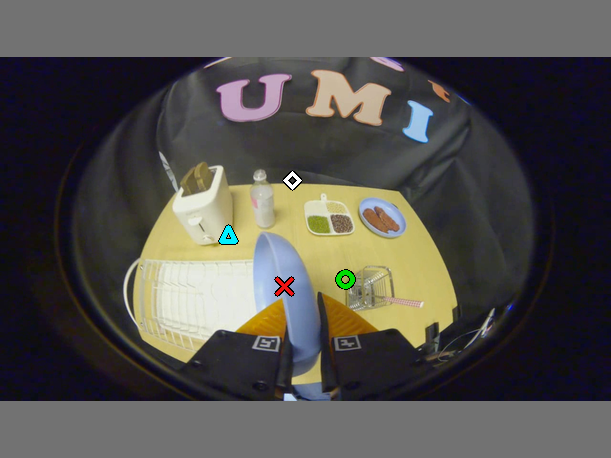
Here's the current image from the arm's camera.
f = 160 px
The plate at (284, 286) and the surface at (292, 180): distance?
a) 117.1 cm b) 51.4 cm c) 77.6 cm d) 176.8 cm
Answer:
c
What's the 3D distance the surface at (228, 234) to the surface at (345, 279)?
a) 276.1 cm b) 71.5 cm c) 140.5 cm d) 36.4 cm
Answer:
d
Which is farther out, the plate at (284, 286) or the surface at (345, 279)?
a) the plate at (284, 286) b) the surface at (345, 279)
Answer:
b
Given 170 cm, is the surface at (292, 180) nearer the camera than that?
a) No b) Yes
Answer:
b
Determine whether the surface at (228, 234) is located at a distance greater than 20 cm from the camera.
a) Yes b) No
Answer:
a
